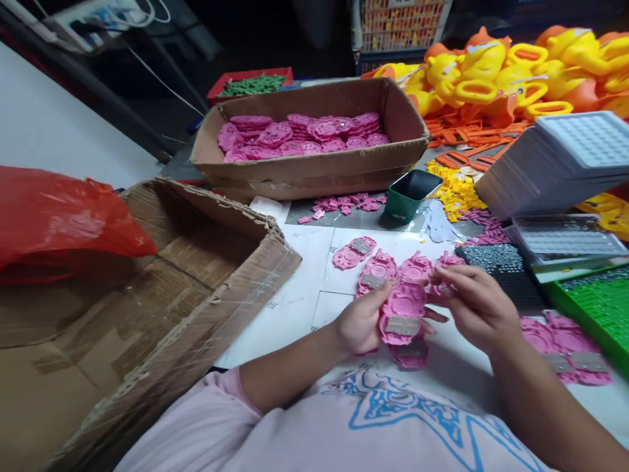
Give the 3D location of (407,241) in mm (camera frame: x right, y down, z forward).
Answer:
(181, 13, 389)

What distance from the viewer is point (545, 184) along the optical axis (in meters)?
0.277

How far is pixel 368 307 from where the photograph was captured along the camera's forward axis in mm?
219

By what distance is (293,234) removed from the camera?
44.5cm

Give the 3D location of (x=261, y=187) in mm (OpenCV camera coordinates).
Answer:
(-104, -127, 424)

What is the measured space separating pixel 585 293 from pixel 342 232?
405 mm

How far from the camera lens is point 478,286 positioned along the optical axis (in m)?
0.193

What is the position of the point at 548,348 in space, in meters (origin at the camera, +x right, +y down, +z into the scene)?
(0.318, 0.201, 0.260)

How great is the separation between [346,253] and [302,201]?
7.86 inches

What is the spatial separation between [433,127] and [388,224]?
385 mm

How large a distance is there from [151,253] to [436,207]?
53.8 cm

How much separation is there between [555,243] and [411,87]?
664 mm

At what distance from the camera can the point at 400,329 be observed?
0.231m

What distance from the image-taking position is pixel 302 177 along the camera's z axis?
398 millimetres

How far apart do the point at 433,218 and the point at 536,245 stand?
16.6cm

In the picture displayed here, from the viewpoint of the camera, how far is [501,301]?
18.7cm

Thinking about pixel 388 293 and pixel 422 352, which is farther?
pixel 422 352

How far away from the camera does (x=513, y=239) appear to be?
34.2cm

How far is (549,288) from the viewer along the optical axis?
28.9cm
